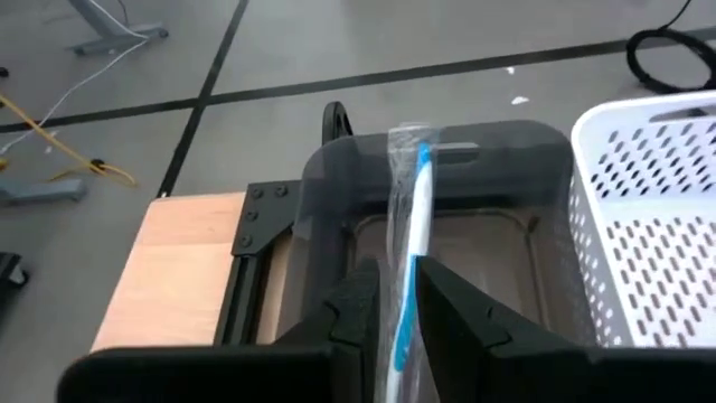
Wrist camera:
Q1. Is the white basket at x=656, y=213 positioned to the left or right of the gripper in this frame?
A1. Right

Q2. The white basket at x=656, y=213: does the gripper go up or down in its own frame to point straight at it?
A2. Down

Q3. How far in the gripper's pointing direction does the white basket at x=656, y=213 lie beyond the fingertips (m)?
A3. 0.112 metres

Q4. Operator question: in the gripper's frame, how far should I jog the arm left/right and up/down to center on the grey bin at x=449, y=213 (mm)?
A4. Right: 52 millimetres / down: 38 millimetres

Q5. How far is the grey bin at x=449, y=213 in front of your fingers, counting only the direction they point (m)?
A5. 0.143 metres

